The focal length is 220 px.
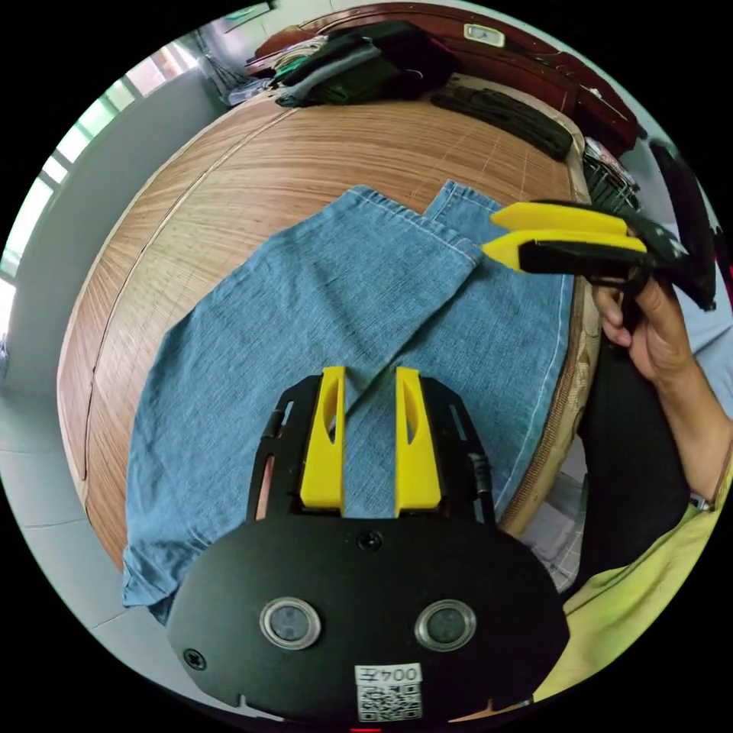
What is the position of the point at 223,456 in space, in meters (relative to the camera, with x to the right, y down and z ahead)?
(-0.121, 0.067, 0.145)

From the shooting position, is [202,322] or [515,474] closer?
[515,474]

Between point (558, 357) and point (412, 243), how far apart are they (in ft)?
0.51

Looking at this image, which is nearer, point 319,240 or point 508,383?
point 508,383

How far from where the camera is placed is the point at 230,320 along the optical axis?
6.55 inches

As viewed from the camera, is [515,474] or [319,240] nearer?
[515,474]

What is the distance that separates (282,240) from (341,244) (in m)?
0.06

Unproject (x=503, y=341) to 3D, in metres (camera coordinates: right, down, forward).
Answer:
(0.099, -0.024, 0.143)

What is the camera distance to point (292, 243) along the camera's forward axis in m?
0.18

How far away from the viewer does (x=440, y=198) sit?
177mm

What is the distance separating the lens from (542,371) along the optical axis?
0.444 ft

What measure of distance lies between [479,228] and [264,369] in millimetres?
230

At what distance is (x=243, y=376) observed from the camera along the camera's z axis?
0.15 meters

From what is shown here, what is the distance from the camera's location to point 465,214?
0.17 m

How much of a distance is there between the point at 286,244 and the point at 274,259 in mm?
20

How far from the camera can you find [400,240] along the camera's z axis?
6.60 inches

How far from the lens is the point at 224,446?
14.6 centimetres

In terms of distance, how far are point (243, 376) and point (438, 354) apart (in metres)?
0.15

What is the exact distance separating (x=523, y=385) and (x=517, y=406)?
16 millimetres

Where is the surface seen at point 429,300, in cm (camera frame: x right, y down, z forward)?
(4.3, -5.4, 15.1)

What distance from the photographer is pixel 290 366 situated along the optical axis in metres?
0.15
